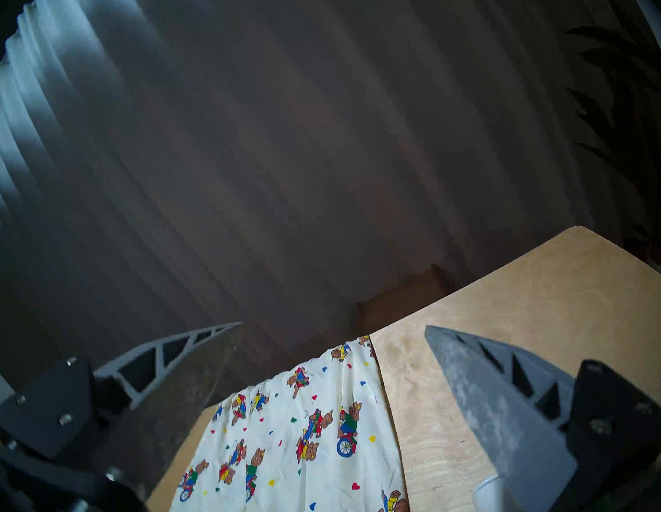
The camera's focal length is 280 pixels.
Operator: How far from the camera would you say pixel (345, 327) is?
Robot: It's 1.276 m away.
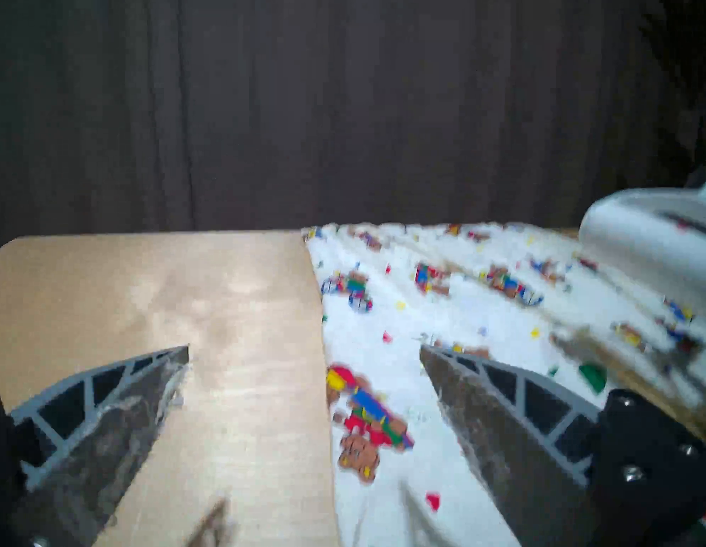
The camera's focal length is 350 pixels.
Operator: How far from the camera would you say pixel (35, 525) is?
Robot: It's 0.041 m away.
